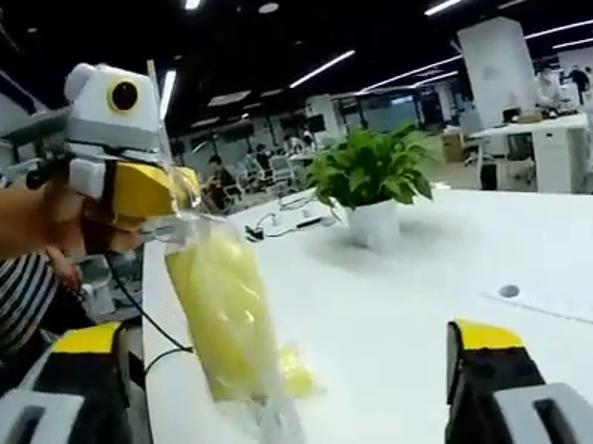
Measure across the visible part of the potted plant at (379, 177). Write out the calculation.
Physical size ≈ 26.0 cm
Opposite edges: (345, 208), (418, 143)
Apparent size = √((418 - 345)² + (208 - 143)²) = 98 px
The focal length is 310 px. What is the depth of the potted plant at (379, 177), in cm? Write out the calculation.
Depth = focal length × physical size / apparent size = 310 × 26.0 / 98 = 82.2 cm
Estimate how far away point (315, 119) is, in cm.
538.5
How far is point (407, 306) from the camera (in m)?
0.510
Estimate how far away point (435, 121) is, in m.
5.155
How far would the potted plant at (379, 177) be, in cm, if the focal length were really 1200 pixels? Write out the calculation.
Depth = focal length × physical size / apparent size = 1200 × 26.0 / 98 = 318.4 cm
